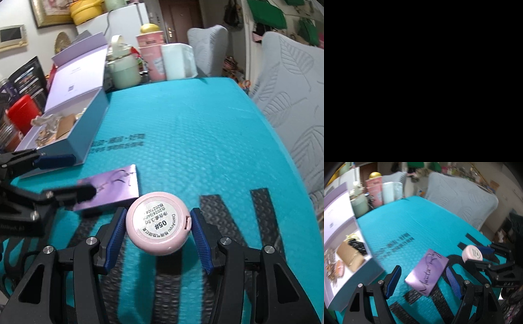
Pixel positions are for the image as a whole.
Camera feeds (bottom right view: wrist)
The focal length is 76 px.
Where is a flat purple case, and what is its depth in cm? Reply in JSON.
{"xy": [427, 271], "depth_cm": 13.7}
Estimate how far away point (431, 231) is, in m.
0.224
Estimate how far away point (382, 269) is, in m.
0.134
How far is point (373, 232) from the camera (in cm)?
20.4
